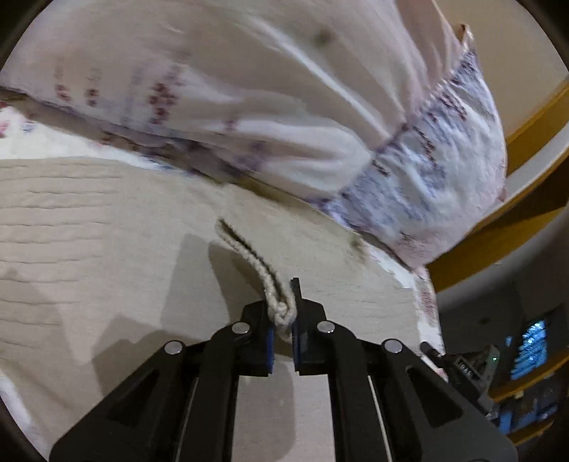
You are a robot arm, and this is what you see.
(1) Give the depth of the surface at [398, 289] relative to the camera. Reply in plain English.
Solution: In this image, the depth of the surface at [398, 289] is roughly 14.8in.
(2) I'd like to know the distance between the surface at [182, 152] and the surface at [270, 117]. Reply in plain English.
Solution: The real-world distance between the surface at [182, 152] and the surface at [270, 117] is approximately 3.4in.
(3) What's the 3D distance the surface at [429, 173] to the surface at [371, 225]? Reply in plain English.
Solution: The estimated distance from the surface at [371, 225] to the surface at [429, 173] is 5.0in.
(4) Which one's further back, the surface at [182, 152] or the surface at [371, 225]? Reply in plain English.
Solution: As for the surface at [182, 152] and the surface at [371, 225], the farther away is the surface at [371, 225].
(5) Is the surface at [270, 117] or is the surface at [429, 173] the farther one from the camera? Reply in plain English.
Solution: Out of the surface at [270, 117] and the surface at [429, 173], the one further from the camera is the surface at [429, 173].
